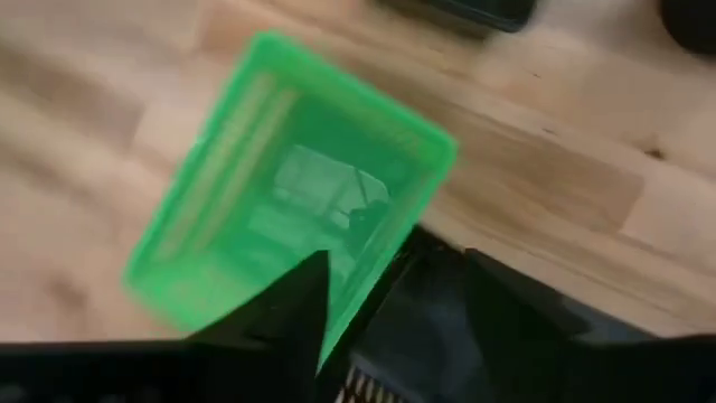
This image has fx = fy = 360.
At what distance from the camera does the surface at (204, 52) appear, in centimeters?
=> Roughly 24.0 cm
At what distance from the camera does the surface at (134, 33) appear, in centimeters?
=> Roughly 24.7 cm
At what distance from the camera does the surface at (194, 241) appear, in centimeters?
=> Roughly 23.7 cm
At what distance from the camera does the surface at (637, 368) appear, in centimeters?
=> Roughly 4.6 cm
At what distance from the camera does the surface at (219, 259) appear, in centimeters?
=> Roughly 24.3 cm
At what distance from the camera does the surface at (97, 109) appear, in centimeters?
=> Roughly 25.4 cm
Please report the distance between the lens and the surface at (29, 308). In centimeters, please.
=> Roughly 26.9 cm
